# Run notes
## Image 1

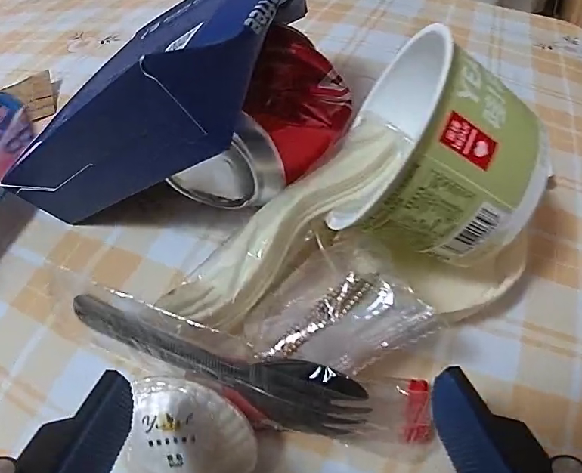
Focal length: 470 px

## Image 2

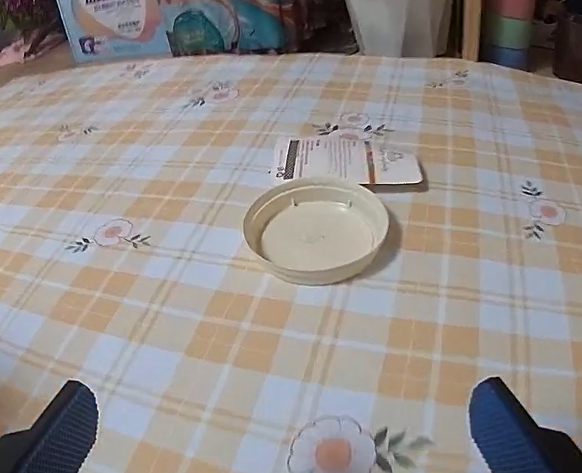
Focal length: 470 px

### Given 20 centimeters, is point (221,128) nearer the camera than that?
No.

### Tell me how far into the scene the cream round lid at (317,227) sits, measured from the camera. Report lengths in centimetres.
Close to 31.4 centimeters.

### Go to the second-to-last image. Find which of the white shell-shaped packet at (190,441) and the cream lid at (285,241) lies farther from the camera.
It would be the cream lid.

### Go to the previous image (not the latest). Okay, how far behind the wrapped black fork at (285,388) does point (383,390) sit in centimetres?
Just about 2.1 centimeters.

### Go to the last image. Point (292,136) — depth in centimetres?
It's about 41.1 centimeters away.

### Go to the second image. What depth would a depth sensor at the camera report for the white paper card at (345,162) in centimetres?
Roughly 34.9 centimeters from the viewpoint.

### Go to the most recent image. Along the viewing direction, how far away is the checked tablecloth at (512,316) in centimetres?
About 24.1 centimeters.

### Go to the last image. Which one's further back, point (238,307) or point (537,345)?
Point (238,307) is deeper.

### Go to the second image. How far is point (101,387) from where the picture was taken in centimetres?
Around 23.2 centimeters.

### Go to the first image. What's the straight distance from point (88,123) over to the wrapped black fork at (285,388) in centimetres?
About 11.5 centimeters.

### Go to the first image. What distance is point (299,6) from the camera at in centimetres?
The depth is 23.2 centimeters.

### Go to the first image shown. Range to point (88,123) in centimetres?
That's 15.6 centimeters.

